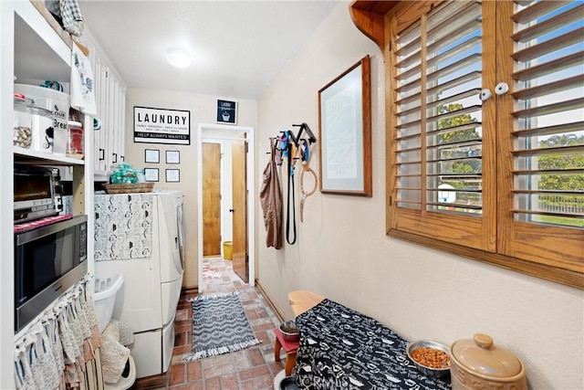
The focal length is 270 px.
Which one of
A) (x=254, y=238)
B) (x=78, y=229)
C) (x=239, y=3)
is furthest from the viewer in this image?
(x=254, y=238)

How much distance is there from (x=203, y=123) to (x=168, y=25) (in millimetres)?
1674

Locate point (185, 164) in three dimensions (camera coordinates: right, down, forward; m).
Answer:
(-1.39, -0.39, 3.56)

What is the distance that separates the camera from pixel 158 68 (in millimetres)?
2744

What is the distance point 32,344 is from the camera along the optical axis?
0.87m

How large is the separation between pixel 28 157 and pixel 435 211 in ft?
5.12

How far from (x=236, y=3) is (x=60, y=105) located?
120cm

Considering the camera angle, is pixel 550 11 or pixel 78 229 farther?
pixel 78 229

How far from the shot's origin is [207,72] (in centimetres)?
281

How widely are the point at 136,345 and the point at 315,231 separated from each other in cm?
153

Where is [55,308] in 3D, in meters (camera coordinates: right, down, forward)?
(-0.90, 0.43, 1.03)

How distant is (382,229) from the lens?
135 cm

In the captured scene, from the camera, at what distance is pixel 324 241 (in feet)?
6.38

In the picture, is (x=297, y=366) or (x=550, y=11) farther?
(x=297, y=366)

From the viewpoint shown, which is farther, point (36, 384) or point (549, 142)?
point (36, 384)

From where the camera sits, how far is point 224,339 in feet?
8.16

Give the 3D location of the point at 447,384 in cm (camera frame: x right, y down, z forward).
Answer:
(49, 60, 86)

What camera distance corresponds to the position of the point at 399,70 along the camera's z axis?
1.20 meters

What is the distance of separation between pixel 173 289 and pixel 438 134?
207 centimetres

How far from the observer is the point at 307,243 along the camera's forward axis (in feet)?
7.27

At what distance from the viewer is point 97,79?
2135 millimetres

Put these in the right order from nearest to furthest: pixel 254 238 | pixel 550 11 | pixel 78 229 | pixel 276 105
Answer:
1. pixel 550 11
2. pixel 78 229
3. pixel 276 105
4. pixel 254 238

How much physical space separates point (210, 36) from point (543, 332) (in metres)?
2.47
